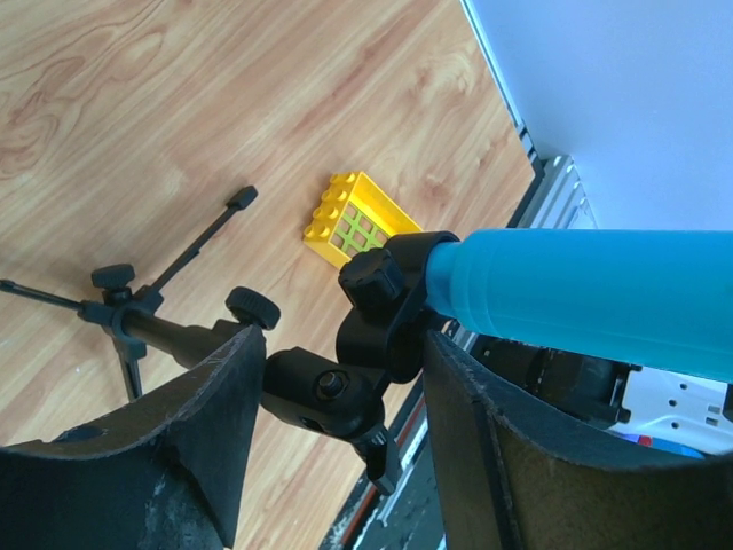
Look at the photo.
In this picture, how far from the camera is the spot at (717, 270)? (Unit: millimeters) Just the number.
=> 104
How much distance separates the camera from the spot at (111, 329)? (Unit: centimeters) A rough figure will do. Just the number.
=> 25
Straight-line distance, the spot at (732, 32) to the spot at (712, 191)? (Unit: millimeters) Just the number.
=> 201
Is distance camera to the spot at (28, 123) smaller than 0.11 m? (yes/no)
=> No.
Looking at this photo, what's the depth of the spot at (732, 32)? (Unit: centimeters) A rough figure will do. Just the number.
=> 48
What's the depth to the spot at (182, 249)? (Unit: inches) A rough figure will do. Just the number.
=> 13
